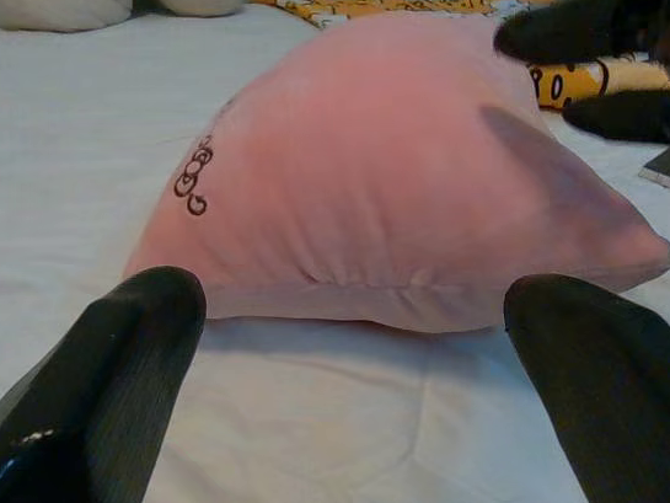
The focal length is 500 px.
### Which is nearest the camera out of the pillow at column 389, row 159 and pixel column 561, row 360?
pixel column 561, row 360

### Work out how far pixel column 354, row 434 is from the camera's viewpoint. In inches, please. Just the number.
9.9

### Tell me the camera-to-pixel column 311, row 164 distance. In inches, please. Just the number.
10.0

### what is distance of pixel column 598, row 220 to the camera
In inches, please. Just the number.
8.7

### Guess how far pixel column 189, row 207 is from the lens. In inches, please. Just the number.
10.7

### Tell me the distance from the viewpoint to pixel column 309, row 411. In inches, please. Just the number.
10.2

